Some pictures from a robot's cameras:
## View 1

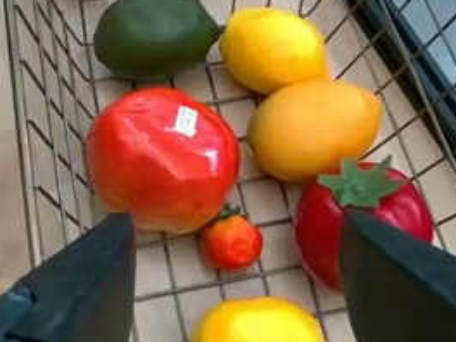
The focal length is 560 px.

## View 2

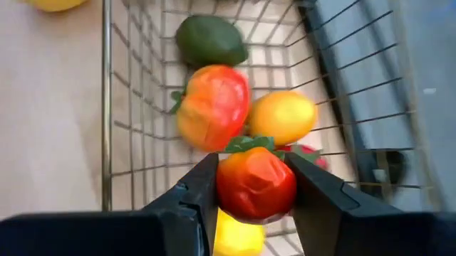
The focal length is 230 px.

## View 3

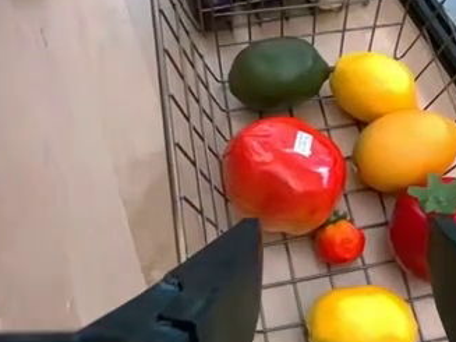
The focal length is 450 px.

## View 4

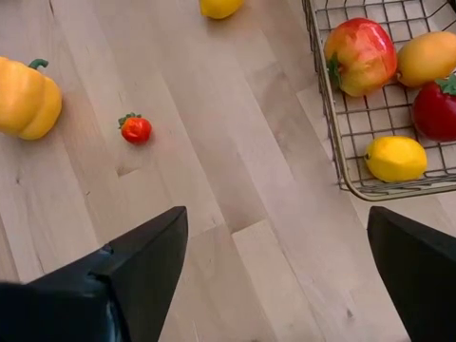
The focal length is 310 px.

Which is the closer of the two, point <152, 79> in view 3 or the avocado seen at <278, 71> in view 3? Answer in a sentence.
I'd say the avocado seen at <278, 71> in view 3.
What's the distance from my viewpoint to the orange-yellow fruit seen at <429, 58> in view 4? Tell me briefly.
0.321 m from the camera.
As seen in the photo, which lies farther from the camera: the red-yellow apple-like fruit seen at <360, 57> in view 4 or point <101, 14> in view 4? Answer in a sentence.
Point <101, 14> in view 4 is deeper.
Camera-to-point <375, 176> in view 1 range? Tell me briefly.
0.296 m from the camera.
